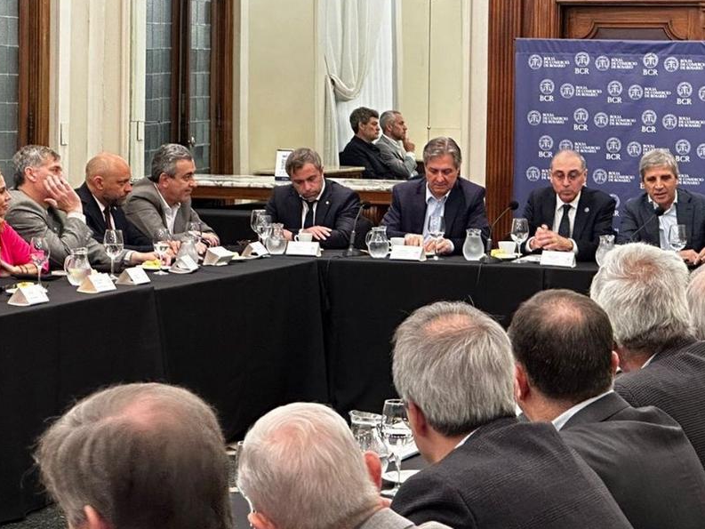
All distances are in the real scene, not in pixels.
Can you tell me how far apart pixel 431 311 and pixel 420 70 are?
796 cm

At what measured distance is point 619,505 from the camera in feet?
7.97

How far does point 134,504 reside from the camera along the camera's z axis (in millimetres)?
1643

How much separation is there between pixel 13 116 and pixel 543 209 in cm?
342

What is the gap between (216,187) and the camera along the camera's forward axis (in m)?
9.50

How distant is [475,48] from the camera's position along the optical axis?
919 cm

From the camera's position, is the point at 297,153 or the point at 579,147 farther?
the point at 579,147

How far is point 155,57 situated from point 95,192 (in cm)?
332

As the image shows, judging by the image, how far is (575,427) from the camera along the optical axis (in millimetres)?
2546

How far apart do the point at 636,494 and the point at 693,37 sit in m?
6.79

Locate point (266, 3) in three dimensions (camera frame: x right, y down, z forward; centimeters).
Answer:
(-61, -184, 1043)

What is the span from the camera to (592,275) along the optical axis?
6205mm

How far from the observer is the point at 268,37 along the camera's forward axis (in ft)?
34.4

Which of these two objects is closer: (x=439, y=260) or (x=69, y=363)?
(x=69, y=363)

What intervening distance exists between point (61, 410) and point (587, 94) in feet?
14.5

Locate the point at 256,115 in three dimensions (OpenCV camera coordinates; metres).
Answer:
(-0.68, -1.06, 10.51)

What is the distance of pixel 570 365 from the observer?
2.62 m

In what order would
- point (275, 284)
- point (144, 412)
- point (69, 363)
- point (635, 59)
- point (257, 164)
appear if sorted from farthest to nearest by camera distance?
point (257, 164) > point (635, 59) > point (275, 284) > point (69, 363) > point (144, 412)

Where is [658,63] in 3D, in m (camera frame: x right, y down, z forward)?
(1.74, -1.14, 8.46)

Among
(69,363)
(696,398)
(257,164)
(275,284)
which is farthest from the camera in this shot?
(257,164)

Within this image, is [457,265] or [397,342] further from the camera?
[457,265]

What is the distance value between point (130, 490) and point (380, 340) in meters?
5.01

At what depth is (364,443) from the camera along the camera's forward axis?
2667mm
